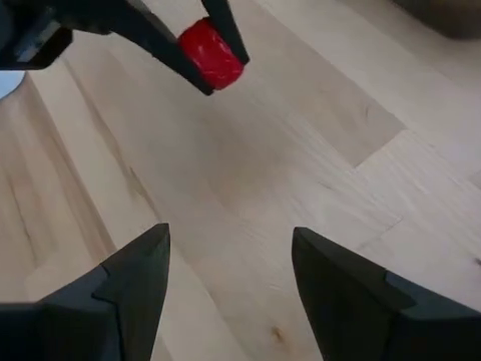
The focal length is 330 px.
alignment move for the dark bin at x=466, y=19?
Right by 18.1 cm, then up by 8.5 cm

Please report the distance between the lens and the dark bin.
23.6 cm

